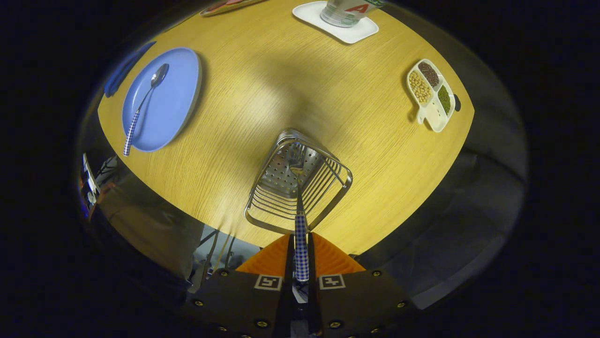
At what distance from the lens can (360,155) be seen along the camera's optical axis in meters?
0.244

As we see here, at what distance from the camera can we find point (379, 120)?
0.719 feet

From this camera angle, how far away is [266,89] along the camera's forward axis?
175 mm

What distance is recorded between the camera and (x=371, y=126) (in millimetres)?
223

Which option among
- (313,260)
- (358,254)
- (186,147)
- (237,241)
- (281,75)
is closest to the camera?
(313,260)

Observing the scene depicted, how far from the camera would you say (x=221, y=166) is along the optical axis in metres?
0.215

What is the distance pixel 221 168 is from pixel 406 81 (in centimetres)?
36.9

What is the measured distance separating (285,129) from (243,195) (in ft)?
0.469

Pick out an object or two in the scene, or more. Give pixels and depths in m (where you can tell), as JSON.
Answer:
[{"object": "wire cutlery holder", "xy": [328, 197]}, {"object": "round blue plate", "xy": [178, 89]}, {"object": "wood-grain table", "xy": [262, 94], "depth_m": 0.178}, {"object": "spoon", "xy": [132, 133]}, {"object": "fork", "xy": [300, 220]}]

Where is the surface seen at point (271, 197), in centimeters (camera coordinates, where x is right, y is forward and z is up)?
(-5.5, 25.3, -4.3)

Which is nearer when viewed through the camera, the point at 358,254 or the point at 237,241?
the point at 358,254

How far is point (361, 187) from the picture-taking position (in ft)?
0.904

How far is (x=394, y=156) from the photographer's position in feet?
0.841

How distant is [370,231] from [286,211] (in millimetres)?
236

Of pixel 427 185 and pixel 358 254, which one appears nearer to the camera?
pixel 427 185

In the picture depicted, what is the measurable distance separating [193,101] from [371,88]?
0.862 feet

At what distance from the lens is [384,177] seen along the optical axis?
0.274 meters

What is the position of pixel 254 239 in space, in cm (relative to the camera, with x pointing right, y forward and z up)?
(-10.8, 29.8, -16.1)
